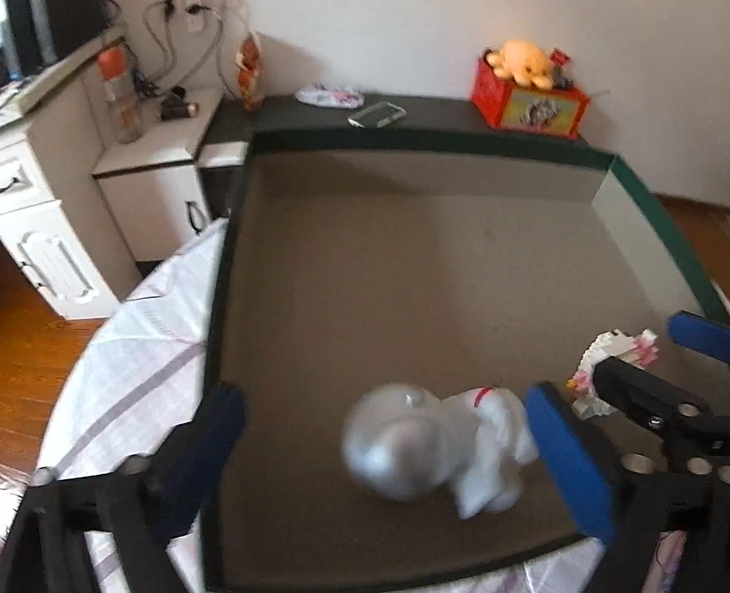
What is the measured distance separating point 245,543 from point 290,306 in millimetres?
120

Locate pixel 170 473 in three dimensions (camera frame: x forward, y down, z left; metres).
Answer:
(0.070, 0.040, 0.044)

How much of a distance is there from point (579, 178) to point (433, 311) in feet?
0.570

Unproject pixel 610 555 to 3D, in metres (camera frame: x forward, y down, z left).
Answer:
(0.041, 0.044, -0.040)

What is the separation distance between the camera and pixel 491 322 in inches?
7.84

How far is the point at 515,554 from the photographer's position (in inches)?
3.72

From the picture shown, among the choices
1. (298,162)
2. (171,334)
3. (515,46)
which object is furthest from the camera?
(515,46)

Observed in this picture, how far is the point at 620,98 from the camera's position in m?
1.074

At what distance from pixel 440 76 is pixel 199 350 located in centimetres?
115.8

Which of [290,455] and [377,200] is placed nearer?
[290,455]

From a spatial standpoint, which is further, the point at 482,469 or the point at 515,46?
the point at 515,46

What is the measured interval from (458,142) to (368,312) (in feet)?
0.415

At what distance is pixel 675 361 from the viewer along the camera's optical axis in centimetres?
18.4

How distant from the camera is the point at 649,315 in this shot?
0.207 m

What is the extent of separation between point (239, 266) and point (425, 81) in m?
1.116

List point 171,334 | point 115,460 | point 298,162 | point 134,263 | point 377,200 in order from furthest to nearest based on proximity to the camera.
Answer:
point 134,263, point 377,200, point 298,162, point 171,334, point 115,460

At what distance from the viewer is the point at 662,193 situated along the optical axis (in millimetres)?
1509

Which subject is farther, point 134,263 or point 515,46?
point 134,263

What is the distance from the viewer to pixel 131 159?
751mm

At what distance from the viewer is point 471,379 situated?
17.8cm

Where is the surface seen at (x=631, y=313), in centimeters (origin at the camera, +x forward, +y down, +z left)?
(20.7, 1.4, -17.9)

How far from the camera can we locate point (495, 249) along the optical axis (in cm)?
23.3

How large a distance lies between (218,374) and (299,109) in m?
0.995
